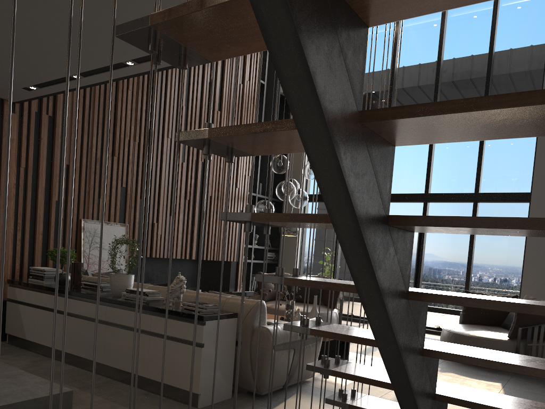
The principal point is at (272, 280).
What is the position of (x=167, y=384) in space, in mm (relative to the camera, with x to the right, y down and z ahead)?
(-820, 814, 3652)

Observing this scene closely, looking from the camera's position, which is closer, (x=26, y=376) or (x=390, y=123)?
(x=390, y=123)

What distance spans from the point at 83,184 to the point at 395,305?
544 centimetres

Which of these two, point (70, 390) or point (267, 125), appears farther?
point (70, 390)

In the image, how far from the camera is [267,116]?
381 inches

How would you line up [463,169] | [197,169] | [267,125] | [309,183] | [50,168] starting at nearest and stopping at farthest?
[267,125]
[50,168]
[197,169]
[463,169]
[309,183]

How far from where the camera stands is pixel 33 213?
5466 mm

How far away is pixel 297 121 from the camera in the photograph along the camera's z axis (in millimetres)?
1007

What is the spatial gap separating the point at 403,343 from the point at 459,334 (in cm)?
491

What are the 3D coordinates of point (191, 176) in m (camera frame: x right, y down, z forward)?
(-1.31, -1.67, 7.50)

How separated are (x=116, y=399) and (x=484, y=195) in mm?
6922

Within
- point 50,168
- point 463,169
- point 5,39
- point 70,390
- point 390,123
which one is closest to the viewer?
point 390,123

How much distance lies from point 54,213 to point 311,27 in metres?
5.47

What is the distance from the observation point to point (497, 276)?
7.94 metres

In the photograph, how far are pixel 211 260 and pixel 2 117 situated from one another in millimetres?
4131

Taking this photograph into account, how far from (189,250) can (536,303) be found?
21.8 ft

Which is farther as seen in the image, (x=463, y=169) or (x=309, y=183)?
(x=309, y=183)

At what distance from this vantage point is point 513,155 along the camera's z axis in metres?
7.79

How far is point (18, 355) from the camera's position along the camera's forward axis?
4.61 m

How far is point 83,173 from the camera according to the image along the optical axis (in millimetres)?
5922

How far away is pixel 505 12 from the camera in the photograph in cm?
785

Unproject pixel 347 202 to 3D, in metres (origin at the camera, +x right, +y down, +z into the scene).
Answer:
(0.18, -0.19, 1.12)

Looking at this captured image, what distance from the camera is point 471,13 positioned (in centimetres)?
815
